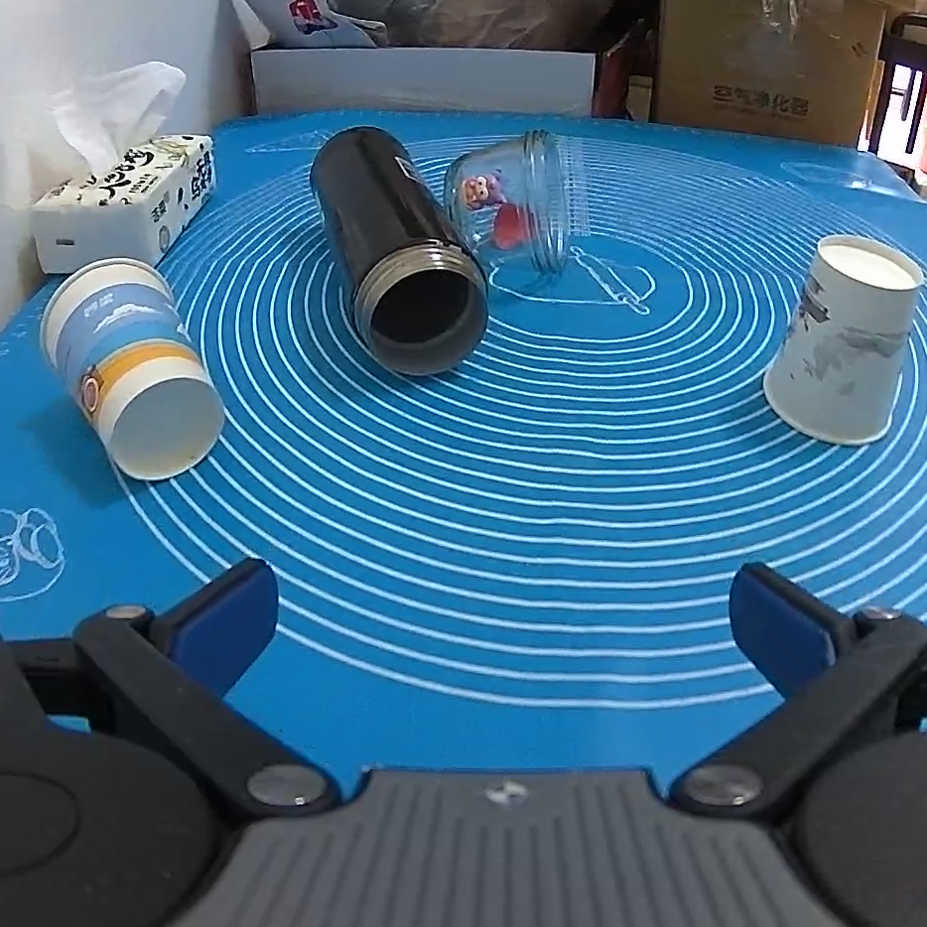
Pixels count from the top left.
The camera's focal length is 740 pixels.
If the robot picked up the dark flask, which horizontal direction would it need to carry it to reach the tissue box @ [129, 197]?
left
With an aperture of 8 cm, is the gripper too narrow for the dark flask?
no
